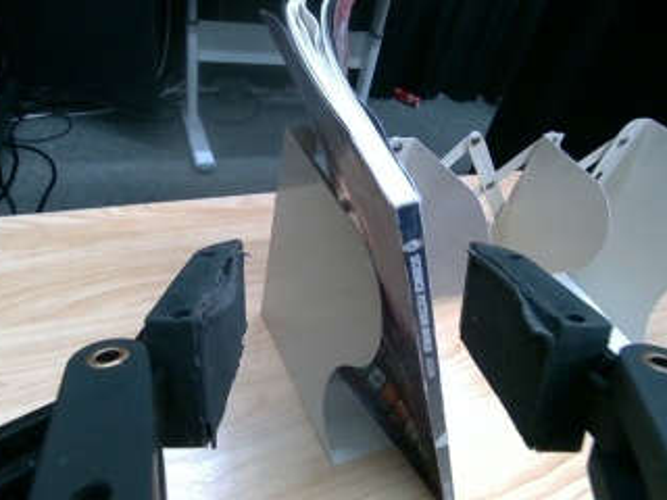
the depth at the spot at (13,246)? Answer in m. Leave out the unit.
0.37
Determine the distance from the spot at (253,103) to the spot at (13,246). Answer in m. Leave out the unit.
1.78
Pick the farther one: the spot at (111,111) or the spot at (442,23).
spot at (442,23)
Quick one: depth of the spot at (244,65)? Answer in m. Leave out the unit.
2.08
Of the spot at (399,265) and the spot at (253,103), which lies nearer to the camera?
spot at (399,265)
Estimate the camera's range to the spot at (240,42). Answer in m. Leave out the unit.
1.69
